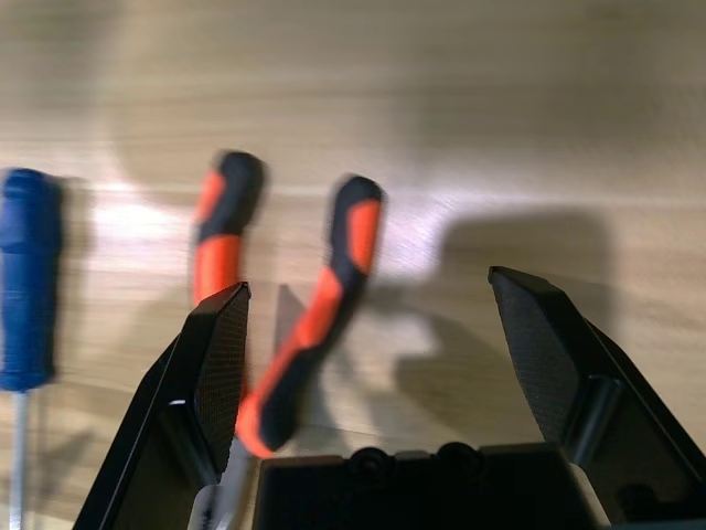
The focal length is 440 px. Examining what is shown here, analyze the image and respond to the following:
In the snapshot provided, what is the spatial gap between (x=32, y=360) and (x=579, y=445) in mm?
215

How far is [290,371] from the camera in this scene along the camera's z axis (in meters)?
0.16

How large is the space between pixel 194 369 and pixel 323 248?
9.4cm

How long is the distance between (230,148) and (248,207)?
0.091 ft

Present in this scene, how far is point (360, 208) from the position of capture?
15.9cm

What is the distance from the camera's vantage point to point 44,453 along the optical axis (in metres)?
0.20

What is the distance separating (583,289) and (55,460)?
23.7 centimetres

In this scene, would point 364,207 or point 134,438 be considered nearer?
point 134,438

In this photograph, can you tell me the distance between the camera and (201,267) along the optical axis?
17.2 centimetres

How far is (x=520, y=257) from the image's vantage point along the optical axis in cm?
15.6

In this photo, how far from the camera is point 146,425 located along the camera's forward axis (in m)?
0.07

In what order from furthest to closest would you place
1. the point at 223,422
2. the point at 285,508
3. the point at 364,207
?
the point at 364,207
the point at 223,422
the point at 285,508

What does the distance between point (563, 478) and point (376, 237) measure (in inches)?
4.43

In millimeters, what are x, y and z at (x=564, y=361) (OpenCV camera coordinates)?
(42, 19, 83)

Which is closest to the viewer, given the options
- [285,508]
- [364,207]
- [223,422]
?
[285,508]

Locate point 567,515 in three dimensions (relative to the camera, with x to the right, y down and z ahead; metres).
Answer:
(0.029, 0.033, 0.057)

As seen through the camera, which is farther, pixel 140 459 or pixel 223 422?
pixel 223 422

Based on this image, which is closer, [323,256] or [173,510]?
[173,510]

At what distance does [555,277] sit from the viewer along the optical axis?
0.505 ft

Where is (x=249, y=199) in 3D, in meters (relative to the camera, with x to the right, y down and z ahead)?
(-0.040, -0.027, 0.175)

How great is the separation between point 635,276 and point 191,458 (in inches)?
5.86

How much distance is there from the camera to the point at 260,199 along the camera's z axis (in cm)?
17.8

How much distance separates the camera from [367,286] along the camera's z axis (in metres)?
0.17
